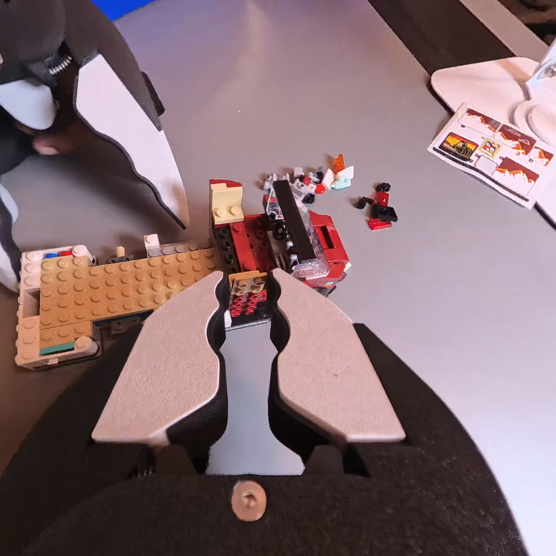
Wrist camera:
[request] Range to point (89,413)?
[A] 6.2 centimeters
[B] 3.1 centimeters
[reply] A
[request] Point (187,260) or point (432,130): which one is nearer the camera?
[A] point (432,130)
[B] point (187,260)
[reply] B
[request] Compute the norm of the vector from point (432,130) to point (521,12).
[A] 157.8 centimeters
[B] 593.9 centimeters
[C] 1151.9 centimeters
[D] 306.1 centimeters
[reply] D
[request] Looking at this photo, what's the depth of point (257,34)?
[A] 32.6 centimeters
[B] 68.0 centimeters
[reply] A
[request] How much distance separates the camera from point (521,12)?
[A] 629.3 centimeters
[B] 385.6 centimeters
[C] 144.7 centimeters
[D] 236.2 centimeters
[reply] D
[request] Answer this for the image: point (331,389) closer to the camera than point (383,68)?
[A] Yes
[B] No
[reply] A
